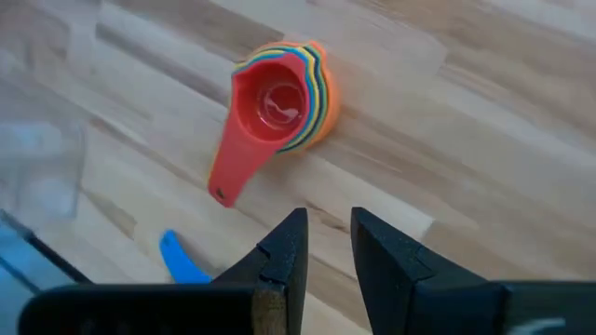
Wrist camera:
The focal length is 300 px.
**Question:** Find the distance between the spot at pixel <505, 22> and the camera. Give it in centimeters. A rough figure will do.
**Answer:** 22

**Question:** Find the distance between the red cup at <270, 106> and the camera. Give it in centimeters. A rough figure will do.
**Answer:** 24

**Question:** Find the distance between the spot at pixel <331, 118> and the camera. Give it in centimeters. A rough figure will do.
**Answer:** 24

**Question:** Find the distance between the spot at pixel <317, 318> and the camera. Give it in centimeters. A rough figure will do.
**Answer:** 31

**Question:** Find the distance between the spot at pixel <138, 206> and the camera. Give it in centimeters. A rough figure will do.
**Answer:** 37

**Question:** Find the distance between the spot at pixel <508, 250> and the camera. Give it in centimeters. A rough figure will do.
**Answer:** 25

